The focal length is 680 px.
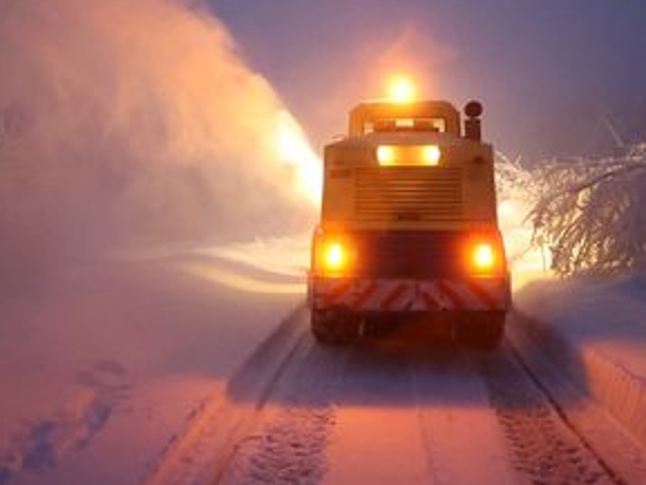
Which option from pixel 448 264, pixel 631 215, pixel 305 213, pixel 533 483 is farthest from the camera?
pixel 305 213

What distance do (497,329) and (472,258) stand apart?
990 millimetres

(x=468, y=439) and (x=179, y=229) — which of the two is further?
(x=179, y=229)

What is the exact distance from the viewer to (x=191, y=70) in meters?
27.7

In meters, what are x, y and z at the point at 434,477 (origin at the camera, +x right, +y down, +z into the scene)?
(0.80, 1.64, 4.96)

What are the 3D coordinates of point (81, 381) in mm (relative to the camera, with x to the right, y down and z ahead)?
(-2430, 1378, 7365)

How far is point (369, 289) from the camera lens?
8469 millimetres

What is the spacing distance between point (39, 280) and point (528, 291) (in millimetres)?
9323

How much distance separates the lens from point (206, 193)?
3545 cm

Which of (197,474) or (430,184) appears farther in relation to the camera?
(430,184)

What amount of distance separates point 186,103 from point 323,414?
26223 millimetres

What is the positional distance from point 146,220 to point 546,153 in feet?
158

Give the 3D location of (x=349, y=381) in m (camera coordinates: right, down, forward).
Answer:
(0.32, 1.50, 7.71)

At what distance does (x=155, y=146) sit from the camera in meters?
33.1

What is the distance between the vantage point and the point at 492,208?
8.64m

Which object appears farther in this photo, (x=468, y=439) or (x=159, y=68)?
(x=159, y=68)

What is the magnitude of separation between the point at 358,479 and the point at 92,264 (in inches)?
505

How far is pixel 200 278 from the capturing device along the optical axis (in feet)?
50.2

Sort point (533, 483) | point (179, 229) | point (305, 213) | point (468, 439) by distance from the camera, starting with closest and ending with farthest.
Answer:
point (533, 483)
point (468, 439)
point (179, 229)
point (305, 213)

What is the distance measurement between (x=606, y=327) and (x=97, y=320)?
7.12 metres

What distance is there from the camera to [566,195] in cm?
1284

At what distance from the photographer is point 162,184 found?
33.7 m

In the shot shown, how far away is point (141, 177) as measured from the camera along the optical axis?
32876mm
